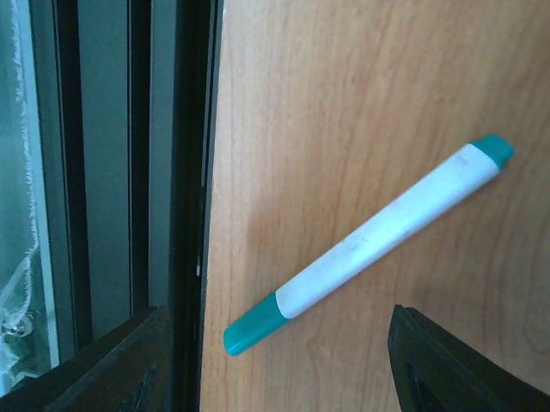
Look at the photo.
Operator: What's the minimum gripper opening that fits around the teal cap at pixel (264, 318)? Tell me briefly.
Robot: Best guess: 1.2 centimeters.
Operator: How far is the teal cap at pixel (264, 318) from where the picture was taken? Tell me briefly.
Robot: 13.1 centimeters from the camera.
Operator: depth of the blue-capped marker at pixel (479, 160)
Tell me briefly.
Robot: 10.4 centimeters from the camera.
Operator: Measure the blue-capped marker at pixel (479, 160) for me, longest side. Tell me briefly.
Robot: 12.4 centimeters or so.
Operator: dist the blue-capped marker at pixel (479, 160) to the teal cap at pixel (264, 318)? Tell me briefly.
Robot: Roughly 9.3 centimeters in a straight line.
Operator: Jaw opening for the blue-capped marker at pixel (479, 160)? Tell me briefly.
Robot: About 1.3 centimeters, judging by the image.
